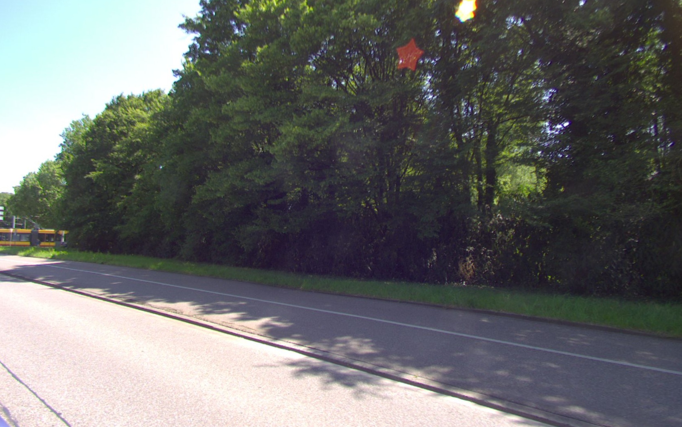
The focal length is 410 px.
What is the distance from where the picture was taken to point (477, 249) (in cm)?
1600

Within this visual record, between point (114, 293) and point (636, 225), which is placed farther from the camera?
point (636, 225)

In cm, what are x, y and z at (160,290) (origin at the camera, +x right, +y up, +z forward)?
(-518, -214, 1138)

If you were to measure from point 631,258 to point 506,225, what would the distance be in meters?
4.12

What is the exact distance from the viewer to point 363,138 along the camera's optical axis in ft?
42.6

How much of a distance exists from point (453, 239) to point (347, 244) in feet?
15.1

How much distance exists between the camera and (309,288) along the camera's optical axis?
11.7 meters

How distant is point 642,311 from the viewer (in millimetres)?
7485

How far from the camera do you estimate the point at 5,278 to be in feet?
50.5

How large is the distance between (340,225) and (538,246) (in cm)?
928

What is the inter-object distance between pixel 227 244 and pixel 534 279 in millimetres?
14450

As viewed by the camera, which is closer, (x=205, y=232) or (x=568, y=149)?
(x=568, y=149)

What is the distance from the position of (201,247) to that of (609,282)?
21.8 m

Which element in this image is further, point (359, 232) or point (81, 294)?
point (359, 232)

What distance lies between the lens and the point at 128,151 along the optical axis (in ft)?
116

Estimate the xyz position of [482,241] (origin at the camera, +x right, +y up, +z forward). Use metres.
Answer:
(5.69, -1.12, 16.78)

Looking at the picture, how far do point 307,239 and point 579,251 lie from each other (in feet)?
39.9

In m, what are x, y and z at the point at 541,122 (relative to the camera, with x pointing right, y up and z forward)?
(5.71, 2.50, 12.04)

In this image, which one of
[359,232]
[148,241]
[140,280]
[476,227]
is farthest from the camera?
[148,241]

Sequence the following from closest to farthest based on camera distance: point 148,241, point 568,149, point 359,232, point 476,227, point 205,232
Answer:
point 568,149 → point 476,227 → point 359,232 → point 205,232 → point 148,241

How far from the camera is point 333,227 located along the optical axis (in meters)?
20.7

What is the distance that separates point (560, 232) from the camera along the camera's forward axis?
12.8 m

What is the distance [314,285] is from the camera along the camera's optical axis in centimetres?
1198
